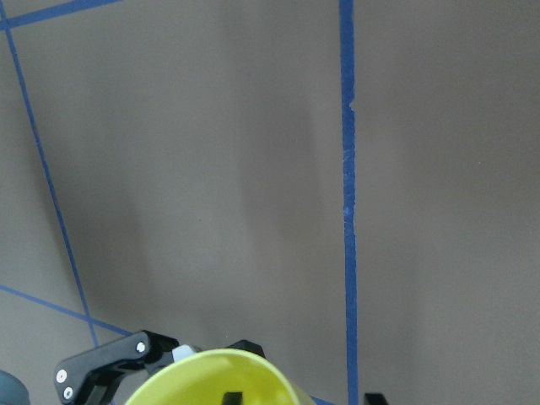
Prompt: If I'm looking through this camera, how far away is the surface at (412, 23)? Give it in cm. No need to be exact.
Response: 24 cm

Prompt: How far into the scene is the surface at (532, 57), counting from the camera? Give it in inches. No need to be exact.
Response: 9 in

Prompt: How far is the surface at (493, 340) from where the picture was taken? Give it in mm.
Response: 285 mm

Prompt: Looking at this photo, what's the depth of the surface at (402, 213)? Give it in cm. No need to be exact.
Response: 29 cm

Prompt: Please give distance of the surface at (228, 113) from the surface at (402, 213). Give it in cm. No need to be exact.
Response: 16 cm

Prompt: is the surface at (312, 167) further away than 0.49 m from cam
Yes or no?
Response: no

